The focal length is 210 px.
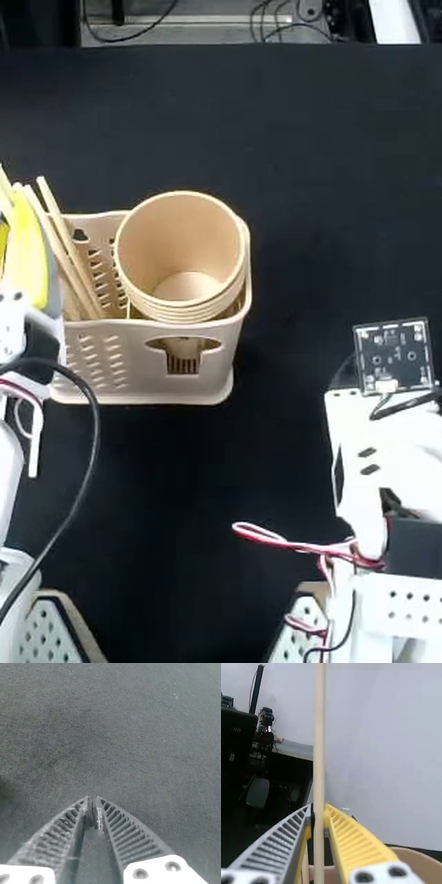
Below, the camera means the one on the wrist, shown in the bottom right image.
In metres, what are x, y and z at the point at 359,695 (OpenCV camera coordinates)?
(0.207, -0.571, 1.532)

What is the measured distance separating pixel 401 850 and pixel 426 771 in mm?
794

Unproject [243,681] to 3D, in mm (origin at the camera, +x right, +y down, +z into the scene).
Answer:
(-686, -719, 1619)

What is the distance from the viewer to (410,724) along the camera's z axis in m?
1.043

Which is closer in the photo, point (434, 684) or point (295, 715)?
point (434, 684)

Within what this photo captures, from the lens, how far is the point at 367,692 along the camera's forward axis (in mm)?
1504

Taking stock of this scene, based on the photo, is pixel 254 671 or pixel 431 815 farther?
pixel 254 671

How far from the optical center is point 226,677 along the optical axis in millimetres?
1593

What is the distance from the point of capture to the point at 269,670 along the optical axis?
1631 millimetres

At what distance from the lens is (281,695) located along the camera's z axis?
1663 mm

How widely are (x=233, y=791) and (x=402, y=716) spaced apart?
90.9 centimetres

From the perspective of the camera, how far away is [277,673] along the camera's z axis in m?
1.637

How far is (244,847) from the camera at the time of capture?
1.352 feet

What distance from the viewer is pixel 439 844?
0.800 metres

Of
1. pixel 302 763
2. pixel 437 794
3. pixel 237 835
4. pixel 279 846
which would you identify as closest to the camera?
pixel 279 846

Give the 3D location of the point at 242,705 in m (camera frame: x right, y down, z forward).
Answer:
(-0.708, -0.540, 1.654)

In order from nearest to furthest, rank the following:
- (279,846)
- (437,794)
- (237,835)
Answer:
(279,846)
(237,835)
(437,794)

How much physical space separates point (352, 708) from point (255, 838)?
1.318 metres

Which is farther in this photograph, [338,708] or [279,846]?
[338,708]

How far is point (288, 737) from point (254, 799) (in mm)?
1041

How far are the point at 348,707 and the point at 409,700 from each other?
581 mm

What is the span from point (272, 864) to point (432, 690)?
1.073 meters

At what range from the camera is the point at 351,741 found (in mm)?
1580
